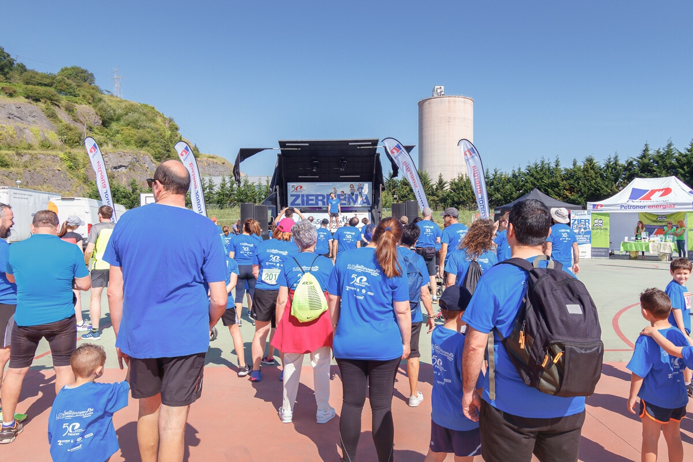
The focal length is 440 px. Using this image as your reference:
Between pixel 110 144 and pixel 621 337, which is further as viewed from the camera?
pixel 110 144

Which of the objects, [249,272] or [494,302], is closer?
[494,302]

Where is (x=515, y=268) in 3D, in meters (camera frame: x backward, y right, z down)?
(-1.82, 0.70, 0.16)

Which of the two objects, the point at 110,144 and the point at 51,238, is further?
the point at 110,144

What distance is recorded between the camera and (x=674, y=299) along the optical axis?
3.75 meters

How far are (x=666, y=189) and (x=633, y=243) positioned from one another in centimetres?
247

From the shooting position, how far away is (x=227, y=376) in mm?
4648

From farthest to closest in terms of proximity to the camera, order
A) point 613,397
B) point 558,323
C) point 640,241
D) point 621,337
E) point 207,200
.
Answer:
point 207,200 → point 640,241 → point 621,337 → point 613,397 → point 558,323

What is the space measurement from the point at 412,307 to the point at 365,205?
12659 millimetres

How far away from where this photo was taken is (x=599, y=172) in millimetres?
31281

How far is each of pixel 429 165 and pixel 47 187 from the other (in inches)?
1557

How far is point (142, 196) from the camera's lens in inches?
633

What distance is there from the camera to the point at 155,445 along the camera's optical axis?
7.97ft

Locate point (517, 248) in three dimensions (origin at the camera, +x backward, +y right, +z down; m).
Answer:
(-1.96, 0.77, 0.08)

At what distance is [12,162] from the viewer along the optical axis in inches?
1658

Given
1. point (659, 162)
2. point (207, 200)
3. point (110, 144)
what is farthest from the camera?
point (110, 144)

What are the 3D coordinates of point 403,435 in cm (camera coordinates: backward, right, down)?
(-336, 44, 157)

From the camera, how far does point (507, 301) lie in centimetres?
178

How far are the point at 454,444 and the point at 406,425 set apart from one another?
131cm

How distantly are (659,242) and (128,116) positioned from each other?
252ft

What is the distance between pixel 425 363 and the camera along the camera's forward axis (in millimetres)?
5055

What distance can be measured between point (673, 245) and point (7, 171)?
4945 centimetres

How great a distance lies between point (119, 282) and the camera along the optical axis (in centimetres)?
233
